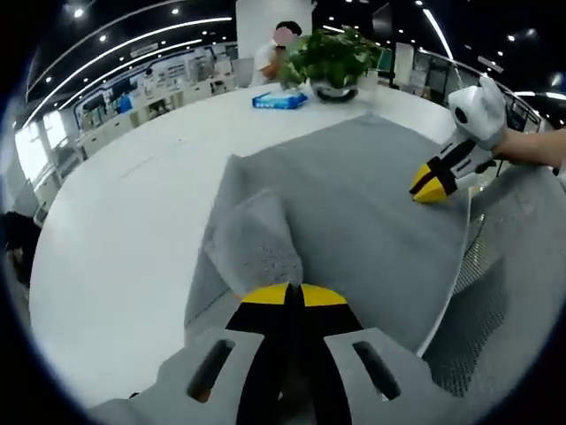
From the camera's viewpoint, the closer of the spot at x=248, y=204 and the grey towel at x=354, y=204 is the spot at x=248, y=204.
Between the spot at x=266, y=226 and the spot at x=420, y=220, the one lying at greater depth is the spot at x=420, y=220.
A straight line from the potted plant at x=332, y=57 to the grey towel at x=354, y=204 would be 21.1 inches long.
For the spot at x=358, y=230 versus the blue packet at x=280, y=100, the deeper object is the blue packet at x=280, y=100.
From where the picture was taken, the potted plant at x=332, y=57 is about 17.9 inches away.
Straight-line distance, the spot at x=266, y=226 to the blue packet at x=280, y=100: 19.6 inches.
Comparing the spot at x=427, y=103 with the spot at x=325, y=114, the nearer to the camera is the spot at x=325, y=114.
